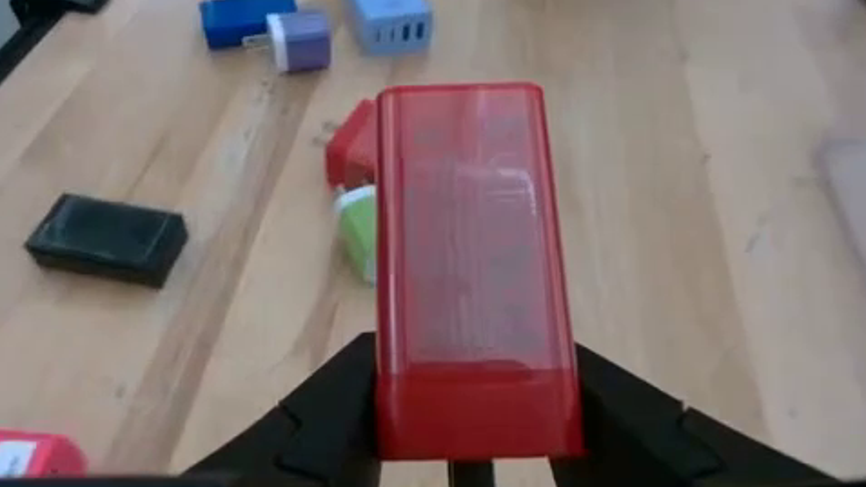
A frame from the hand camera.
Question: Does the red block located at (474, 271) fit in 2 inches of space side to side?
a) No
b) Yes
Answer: b

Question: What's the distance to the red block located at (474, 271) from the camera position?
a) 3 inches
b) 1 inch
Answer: a

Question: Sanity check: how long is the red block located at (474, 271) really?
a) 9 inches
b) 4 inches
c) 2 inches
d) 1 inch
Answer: c

